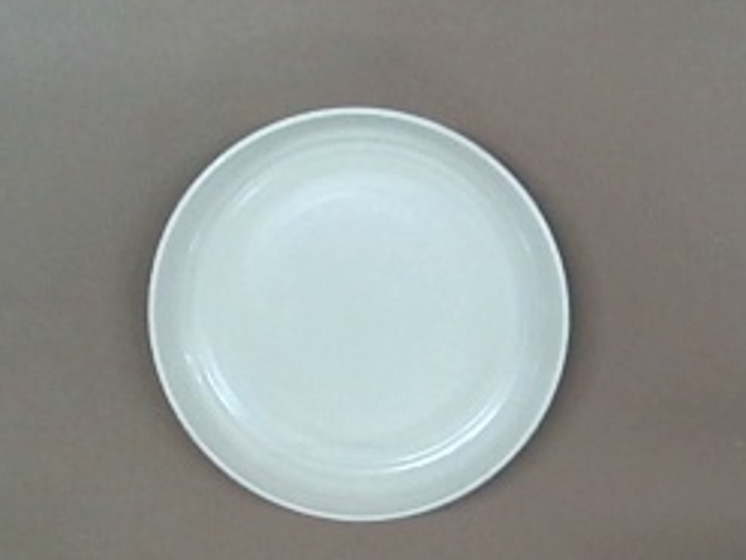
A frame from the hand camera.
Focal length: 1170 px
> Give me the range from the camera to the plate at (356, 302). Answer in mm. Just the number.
570
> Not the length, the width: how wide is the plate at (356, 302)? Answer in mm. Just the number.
199
